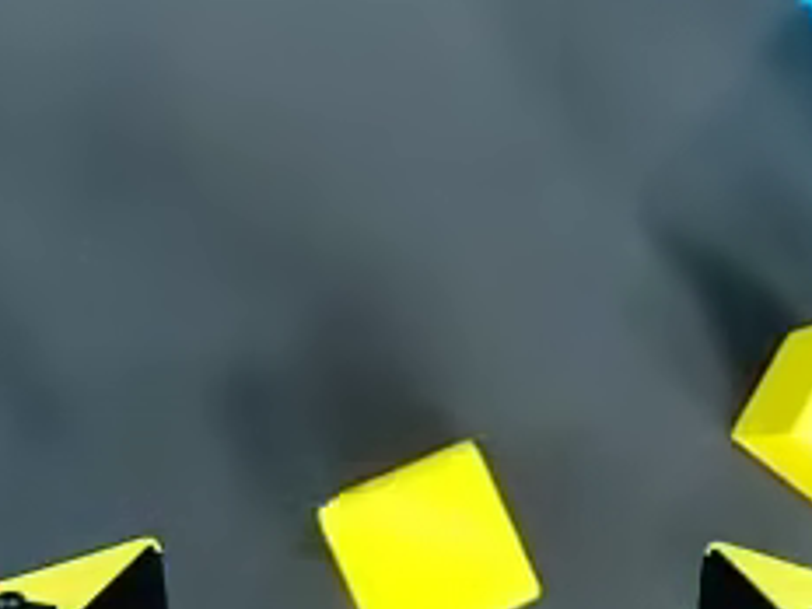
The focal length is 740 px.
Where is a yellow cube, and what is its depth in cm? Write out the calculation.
Location: (421, 540)
Edges: (346, 586), (510, 516)
Span in the image = √((510 − 346)² + (586 − 516)²) = 178 px
True span ≈ 3.1 cm
Depth = focal length × true span ÷ span in the image = 740 × 3.1 ÷ 178 = 12.9 cm
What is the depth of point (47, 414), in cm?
15.1
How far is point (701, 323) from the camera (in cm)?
16.3
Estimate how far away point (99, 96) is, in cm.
16.7
